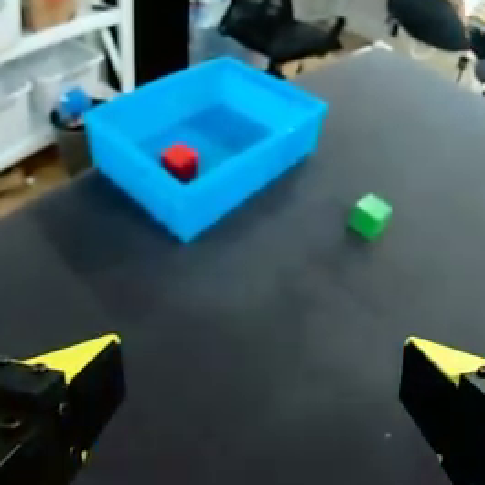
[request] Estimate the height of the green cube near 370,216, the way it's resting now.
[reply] approximately 0.027 m
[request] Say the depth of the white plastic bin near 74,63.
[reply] approximately 1.452 m
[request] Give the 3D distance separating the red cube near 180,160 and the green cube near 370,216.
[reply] approximately 0.204 m
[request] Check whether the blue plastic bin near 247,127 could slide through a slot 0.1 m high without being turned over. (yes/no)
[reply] yes
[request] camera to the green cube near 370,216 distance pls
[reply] approximately 0.379 m
